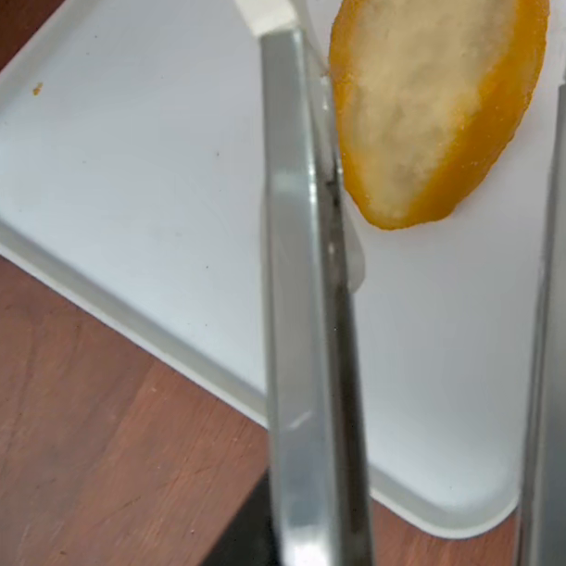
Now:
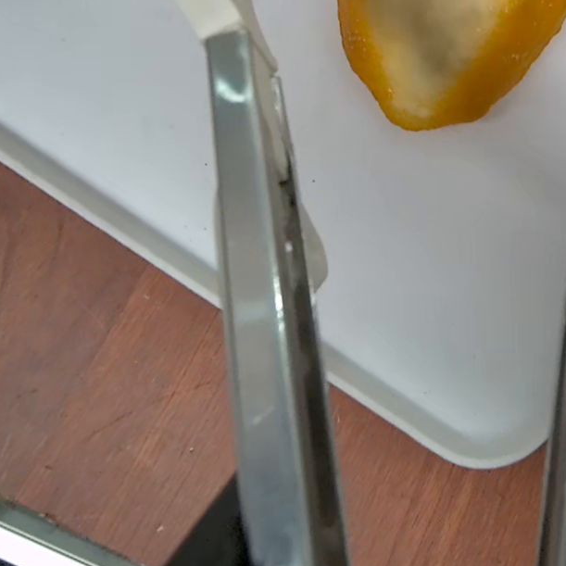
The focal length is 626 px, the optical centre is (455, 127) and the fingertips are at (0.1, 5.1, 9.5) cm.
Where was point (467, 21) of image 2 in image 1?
[430, 138]
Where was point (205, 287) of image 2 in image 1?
[206, 379]
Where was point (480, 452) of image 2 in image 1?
[457, 522]
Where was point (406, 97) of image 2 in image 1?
[381, 201]
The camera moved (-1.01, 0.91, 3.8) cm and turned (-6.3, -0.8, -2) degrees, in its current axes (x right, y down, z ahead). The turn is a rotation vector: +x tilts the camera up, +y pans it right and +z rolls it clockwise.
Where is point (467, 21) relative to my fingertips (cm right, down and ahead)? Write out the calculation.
In image 1: (430, 138)
Lens distortion: small, but non-square pixels can throw off triangulation
Estimated depth ≈ 20.3 cm
Right of the camera ≈ 0.4 cm
Down from the camera ≈ -3.2 cm
From the fingertips = (right, down, depth) − fingertips = (0.4, -3.2, 20.3) − (0.1, 5.1, 9.5) = (0.3, -8.3, 10.8) cm
If I closed now, would that point be between the fingertips? no
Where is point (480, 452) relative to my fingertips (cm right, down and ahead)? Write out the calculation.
In image 1: (457, 522)
Lens distortion: small
With the camera's turn undone = (457, 522) rotated by (6.3, 0.8, 2) degrees = (454, 432)
Shift in x = 454 − 480 = -26 px
Pixels from centre = 454 − 455 = -1 px
Depth = (focal length × move right − pixels from centre × move ahead) ÷ shift = (626 × (-1.01) − (-1) × 3.8) ÷ (-26) = (-632.26 − (-3.8)) ÷ (-26) = -628.46 ÷ (-26) = 24.2 cm
Right of the camera ≈ 1.0 cm
Down from the camera ≈ 11.8 cm
From the fingertips = (right, down, depth) − fingertips = (1.0, 11.8, 24.2) − (0.1, 5.1, 9.5) = (0.9, 6.7, 14.7) cm
If I closed now, would that point be between the fingertips? no
